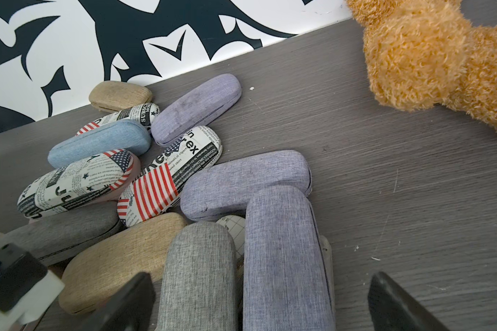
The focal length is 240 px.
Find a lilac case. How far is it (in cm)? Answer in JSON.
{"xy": [283, 263], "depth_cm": 18.3}
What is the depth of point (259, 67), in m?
0.450
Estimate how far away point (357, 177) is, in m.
0.274
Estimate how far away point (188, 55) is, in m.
0.522
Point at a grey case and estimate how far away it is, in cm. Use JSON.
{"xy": [197, 282], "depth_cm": 18.7}
